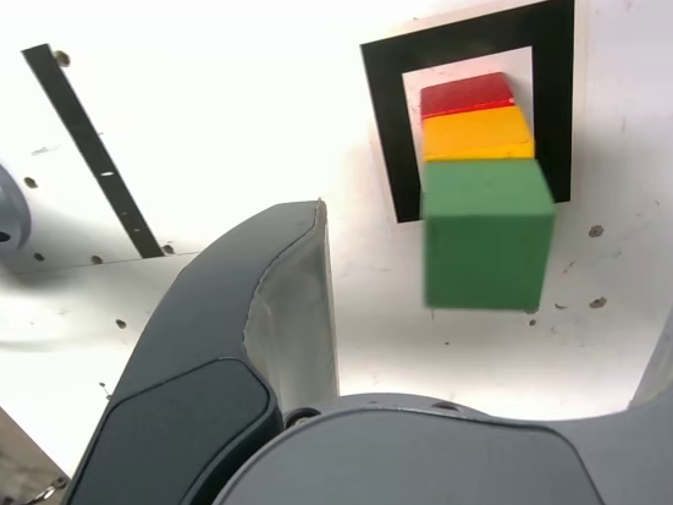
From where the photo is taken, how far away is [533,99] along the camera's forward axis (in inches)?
9.44

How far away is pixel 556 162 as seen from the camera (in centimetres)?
25.7

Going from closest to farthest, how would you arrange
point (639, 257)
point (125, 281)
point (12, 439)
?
point (639, 257)
point (125, 281)
point (12, 439)

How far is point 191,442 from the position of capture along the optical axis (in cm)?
6.4

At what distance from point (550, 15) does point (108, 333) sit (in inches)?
15.37

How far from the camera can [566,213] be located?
0.274m

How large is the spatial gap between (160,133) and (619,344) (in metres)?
0.327

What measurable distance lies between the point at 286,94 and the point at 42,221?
215 millimetres

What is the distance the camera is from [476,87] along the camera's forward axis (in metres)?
0.225

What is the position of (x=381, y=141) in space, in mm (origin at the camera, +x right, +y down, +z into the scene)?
(25, -62, 265)

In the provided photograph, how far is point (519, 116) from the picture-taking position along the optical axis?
19.5cm

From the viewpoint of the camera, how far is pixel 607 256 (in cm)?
28.6

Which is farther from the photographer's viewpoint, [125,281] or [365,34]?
[125,281]

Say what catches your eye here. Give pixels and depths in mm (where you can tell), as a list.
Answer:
- red cube [465,94]: 221 mm
- yellow cube [476,138]: 186 mm
- green cube [484,231]

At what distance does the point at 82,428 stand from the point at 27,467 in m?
2.303

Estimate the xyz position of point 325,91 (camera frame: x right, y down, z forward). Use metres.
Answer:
(-0.006, -0.086, 0.253)

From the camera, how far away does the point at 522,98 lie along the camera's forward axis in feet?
0.788

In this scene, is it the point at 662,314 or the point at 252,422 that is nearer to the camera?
the point at 252,422
